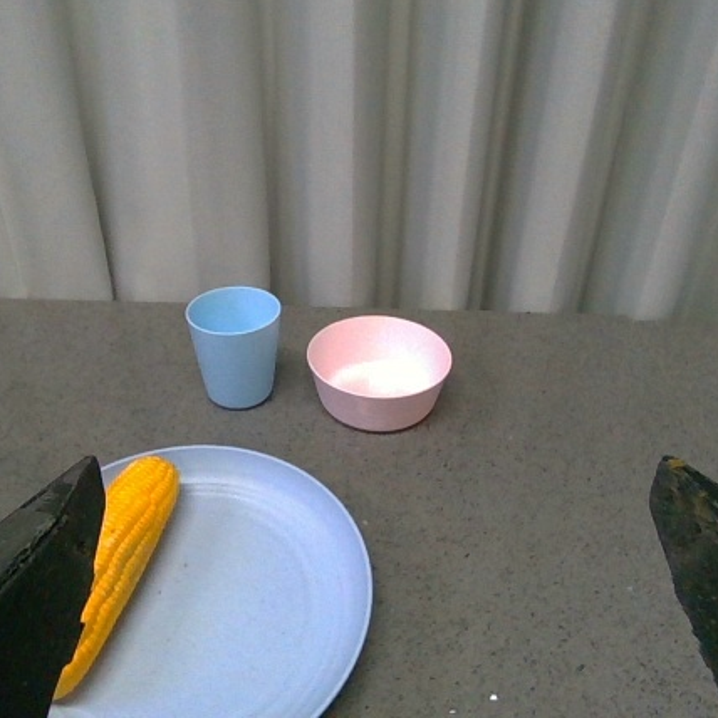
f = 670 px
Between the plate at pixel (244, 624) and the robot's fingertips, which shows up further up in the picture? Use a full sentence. The robot's fingertips are further up in the picture.
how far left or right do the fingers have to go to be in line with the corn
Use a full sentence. With respect to the gripper tips, the lateral displacement of the corn is 4.5 in left.
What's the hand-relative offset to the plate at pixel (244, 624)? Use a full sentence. Along the gripper's own axes, the plate is offset from the fingertips by 1.8 in left, 10.8 in down and 6.7 in forward.
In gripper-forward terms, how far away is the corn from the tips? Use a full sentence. In the gripper's forward direction, the gap from the tips to the corn measures 9.2 in.
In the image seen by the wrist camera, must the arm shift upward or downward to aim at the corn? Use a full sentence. Going by the hand-eye camera, the hand must shift toward the corn down.
